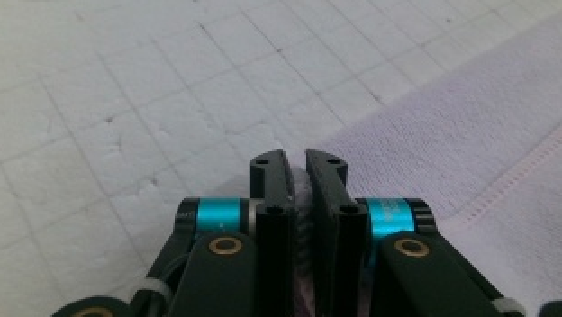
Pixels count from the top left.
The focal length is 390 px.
Quick one: point x=481, y=229 nearer the lens than point x=305, y=49? Reply YES or NO.
YES.
Quick one: point x=458, y=85 nearer the lens than point x=272, y=256? Reply YES or NO.
NO.
Quick one: point x=240, y=161 nearer the lens than point x=415, y=249? Reply YES or NO.
NO.
I want to know how far point x=2, y=175 is from the camera. Measure in metres. Just the number.
0.100
Please estimate how far point x=240, y=161 lies from point x=481, y=229. Measure in metres. Just the number.
0.072
Kindly provide the distance between point x=458, y=85 and point x=2, y=175. Measure in metres. Just the number.
0.164
